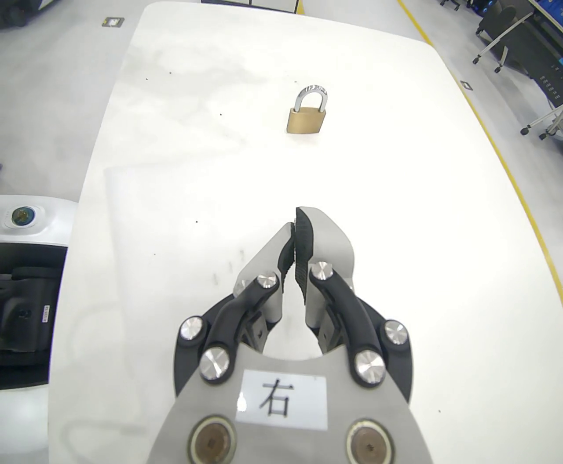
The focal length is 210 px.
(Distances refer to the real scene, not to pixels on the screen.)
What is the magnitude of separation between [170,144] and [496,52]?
14.810ft

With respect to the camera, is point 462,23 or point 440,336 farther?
point 462,23

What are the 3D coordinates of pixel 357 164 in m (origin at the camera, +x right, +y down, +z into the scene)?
(0.097, -0.075, 0.272)

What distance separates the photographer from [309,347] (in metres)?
0.18

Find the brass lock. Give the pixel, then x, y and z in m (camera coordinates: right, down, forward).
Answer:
(307, 116), at (0.030, -0.130, 0.256)

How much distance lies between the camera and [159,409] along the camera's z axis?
0.491 feet

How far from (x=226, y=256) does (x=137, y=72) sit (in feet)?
1.00

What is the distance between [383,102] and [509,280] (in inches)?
12.20

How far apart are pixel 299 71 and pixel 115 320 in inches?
15.67

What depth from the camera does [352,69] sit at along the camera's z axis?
348 millimetres

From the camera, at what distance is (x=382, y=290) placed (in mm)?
216

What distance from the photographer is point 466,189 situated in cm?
29.0

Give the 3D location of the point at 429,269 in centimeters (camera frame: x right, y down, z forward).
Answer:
(16.8, 5.5, 23.4)

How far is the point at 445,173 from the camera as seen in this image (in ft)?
0.96

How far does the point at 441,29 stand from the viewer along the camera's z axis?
8.204ft

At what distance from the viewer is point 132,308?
0.17 meters

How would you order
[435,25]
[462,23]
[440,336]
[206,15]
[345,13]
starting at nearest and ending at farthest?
[440,336], [206,15], [345,13], [435,25], [462,23]

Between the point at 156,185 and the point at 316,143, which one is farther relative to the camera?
the point at 316,143
